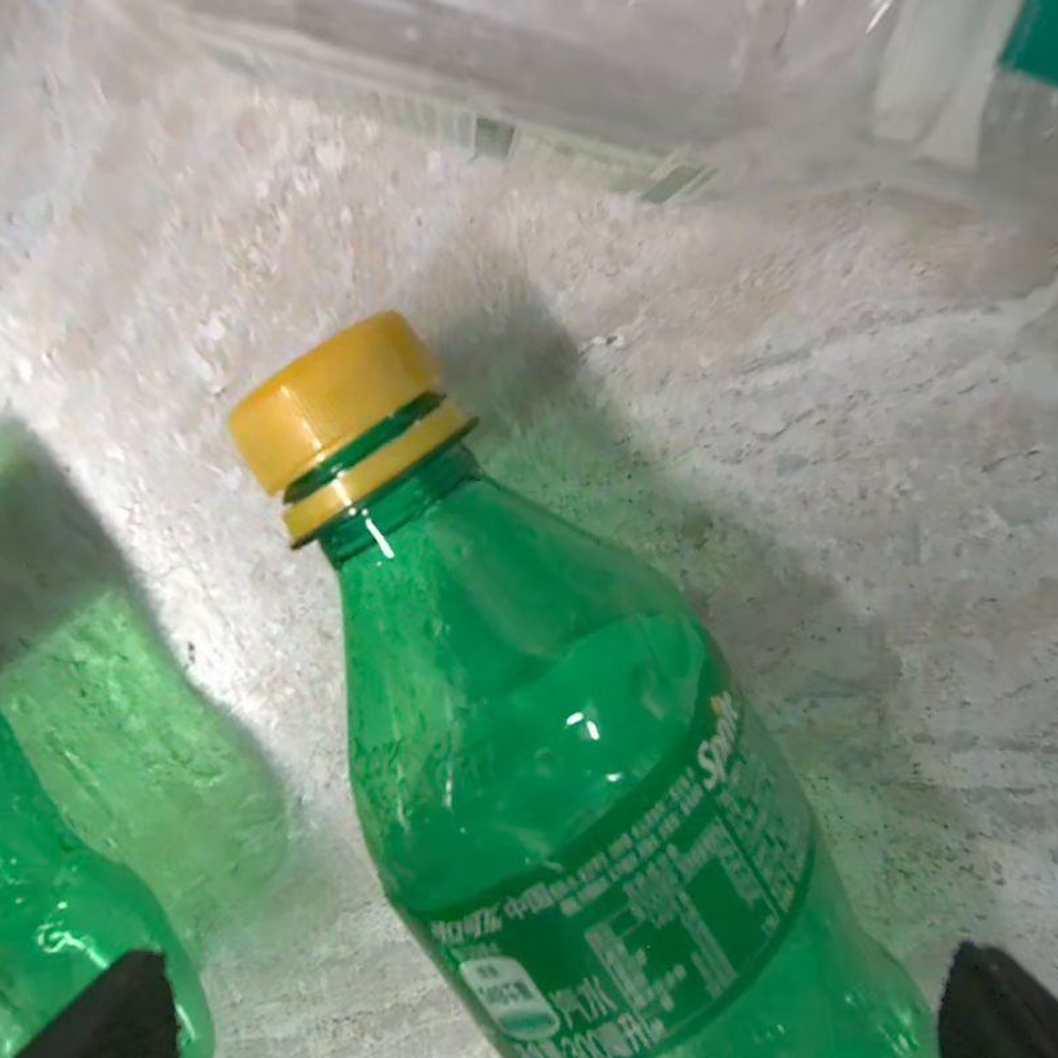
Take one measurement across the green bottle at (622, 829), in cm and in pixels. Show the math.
Real size ~ 5.4 cm
Edges: (426, 948), (769, 742)
Apparent size = sqrt((769 - 426)**2 + (948 - 742)**2) = 400 px
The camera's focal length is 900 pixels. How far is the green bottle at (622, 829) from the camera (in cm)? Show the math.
Distance from the camera = focal length * real size / apparent size = 900 * 5.4 / 400 = 12.2 cm
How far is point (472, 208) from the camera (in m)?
0.15
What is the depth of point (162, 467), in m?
0.16
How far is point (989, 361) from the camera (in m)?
0.17
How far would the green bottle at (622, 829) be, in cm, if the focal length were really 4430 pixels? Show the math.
Distance from the camera = focal length * real size / apparent size = 4430 * 5.4 / 400 = 59.8 cm
